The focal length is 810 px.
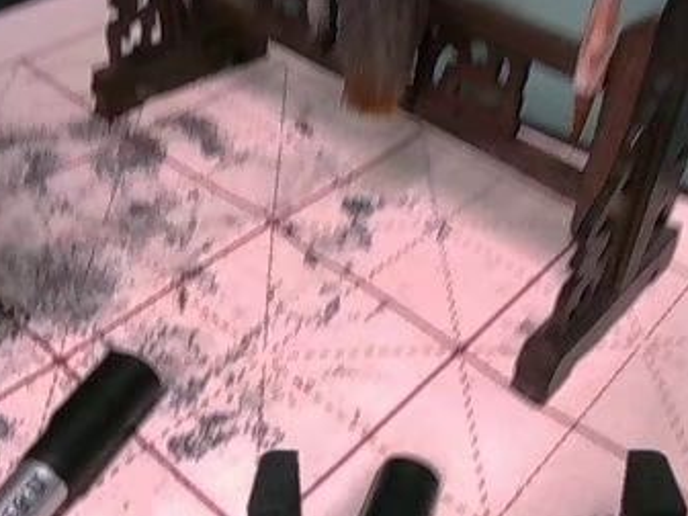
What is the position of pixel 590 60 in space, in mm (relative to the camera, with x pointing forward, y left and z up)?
(239, -76, 61)

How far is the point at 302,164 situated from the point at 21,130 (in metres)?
0.137

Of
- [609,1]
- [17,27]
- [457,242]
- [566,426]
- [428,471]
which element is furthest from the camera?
[17,27]

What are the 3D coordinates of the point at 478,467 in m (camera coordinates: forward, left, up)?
(0.263, -0.044, -0.068)

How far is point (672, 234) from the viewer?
0.317 metres

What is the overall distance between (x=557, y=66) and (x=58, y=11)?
13.49 inches

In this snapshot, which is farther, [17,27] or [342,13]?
[17,27]

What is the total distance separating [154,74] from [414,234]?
165 mm

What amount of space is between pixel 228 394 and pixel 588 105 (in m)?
0.156

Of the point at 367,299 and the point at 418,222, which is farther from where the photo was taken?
the point at 418,222

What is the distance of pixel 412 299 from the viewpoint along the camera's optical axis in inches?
12.55

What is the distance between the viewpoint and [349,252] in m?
0.339

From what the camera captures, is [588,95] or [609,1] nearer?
[609,1]

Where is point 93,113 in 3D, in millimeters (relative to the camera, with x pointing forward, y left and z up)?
(413, 124, 73)

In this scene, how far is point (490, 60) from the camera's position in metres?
0.286

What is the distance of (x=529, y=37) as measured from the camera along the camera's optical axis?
0.877 feet

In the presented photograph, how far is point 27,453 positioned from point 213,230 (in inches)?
4.95

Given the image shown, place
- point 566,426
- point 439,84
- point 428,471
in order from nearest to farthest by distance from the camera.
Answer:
point 428,471, point 566,426, point 439,84

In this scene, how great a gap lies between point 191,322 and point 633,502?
0.641 ft

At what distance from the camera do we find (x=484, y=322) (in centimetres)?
31.0

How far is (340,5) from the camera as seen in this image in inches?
11.15

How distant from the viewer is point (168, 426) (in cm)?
27.6

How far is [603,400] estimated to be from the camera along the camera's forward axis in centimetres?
28.2
